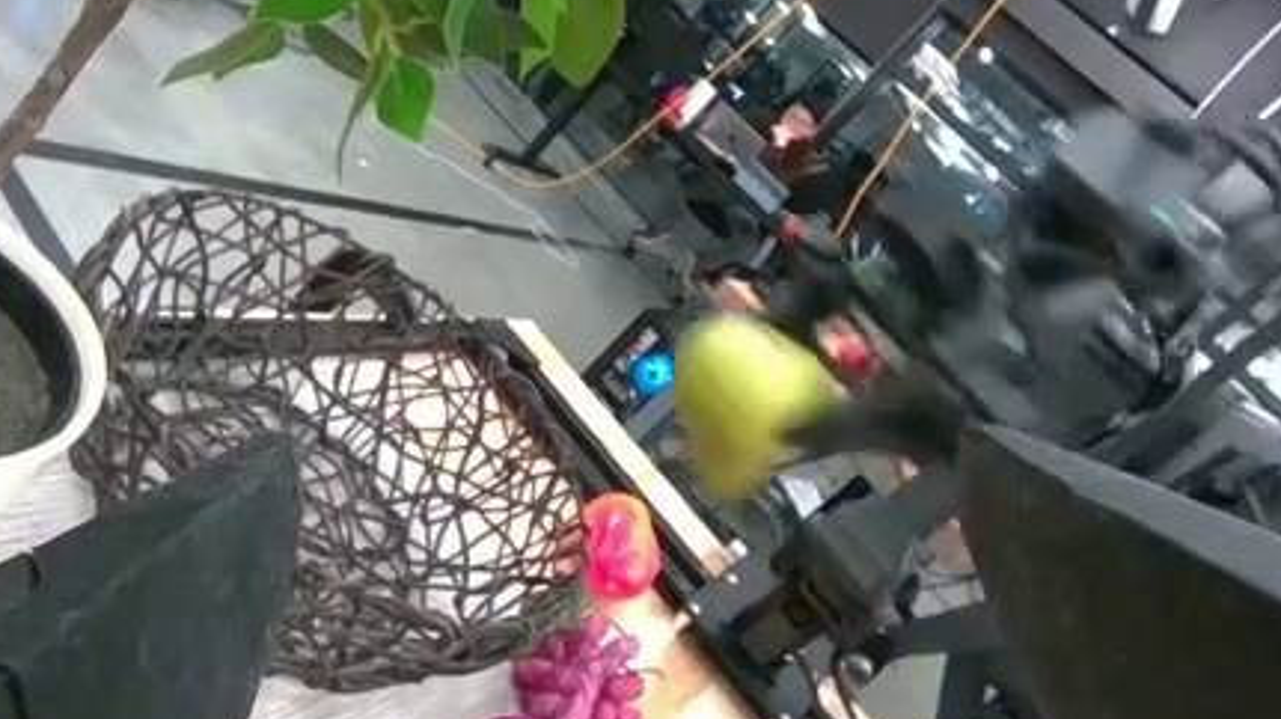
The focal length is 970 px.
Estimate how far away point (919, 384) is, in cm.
47.0
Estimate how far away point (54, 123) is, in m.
2.100
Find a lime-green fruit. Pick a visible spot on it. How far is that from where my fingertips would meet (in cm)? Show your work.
Where the fingertips would meet: pixel (630, 475), depth ≈ 11.0 cm
Lime-green fruit: pixel (753, 381), depth ≈ 47.0 cm
Ahead = object depth − fingertip depth = 47.0 − 11.0 = 36.0 cm
Right of the fingertips ≈ 9.3 cm
Down from the fingertips ≈ 1.7 cm
Distance = √(ahead² + right² + down²) = √(36.0² + 9.3² + 1.7²) = 37.2 cm
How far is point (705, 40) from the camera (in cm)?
424.6
